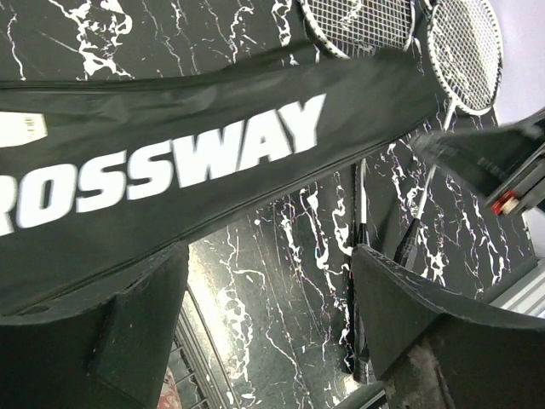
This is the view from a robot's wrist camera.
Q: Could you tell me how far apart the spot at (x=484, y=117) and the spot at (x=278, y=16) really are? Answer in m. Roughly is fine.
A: About 0.41 m apart.
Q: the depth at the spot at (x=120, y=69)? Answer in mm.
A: It's roughly 329 mm from the lens.
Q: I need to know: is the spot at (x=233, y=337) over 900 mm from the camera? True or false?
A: False
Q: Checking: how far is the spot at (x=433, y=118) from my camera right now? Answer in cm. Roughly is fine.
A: Maybe 52 cm.
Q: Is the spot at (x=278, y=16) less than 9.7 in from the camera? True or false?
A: False
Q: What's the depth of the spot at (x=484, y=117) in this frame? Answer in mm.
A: That's 579 mm.
